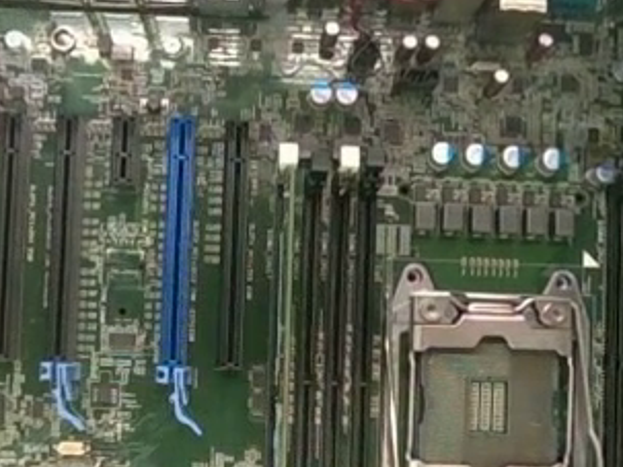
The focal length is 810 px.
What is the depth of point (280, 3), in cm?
30.8
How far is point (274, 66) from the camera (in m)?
0.307
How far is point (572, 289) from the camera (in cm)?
30.6
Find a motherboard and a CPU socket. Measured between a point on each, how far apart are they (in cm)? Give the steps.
Motherboard: at (299, 309), depth ≈ 30.2 cm
CPU socket: at (488, 371), depth ≈ 30.1 cm
Gap across the image ≈ 7.4 cm
Depth gap = 30.2 − 30.1 = 0.1 cm
Distance = √(gap across the image² + depth gap²) = √(7.4² + 0.1²) = 7.4 cm
